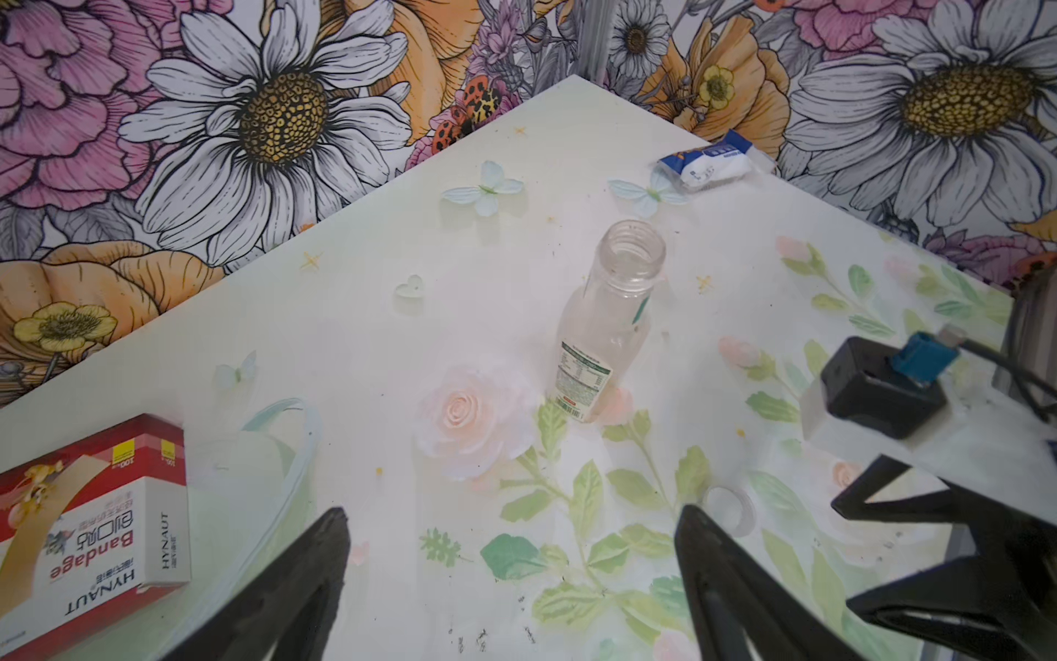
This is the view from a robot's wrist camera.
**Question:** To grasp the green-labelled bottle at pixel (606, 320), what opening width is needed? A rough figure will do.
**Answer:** About 58mm across.

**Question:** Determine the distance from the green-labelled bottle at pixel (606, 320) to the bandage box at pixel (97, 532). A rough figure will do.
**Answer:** About 398mm.

